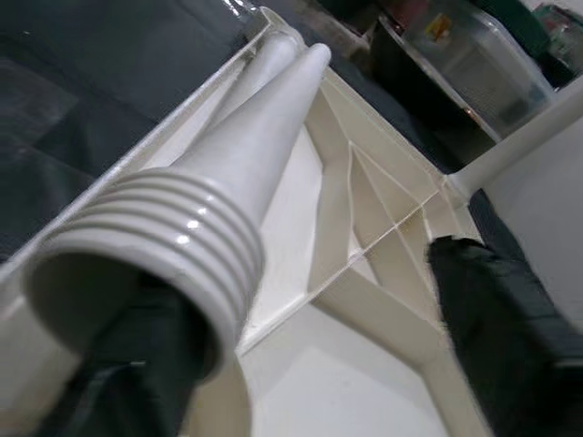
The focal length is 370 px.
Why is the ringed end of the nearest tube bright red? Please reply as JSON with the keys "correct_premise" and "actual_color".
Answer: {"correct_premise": false, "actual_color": "white"}
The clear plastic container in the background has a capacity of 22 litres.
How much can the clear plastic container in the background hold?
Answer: It can hold 22 litres.
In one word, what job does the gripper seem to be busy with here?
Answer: Assembly
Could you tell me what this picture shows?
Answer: Dark gripper fingers are close to pale, tapered plastic tubes lying in what looks like an upturned plastic stool or table with a ribbed underside, with some containers in the background.
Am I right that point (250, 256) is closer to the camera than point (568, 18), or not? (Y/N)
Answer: Y
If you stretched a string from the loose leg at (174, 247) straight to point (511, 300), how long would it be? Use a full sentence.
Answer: The vector from the loose leg at (174, 247) to point (511, 300) has a length of 64 mm.
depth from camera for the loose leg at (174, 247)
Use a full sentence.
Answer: The estimated depth of the loose leg at (174, 247) from the camera is 68 mm.
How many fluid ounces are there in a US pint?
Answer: 16 US fluid ounces
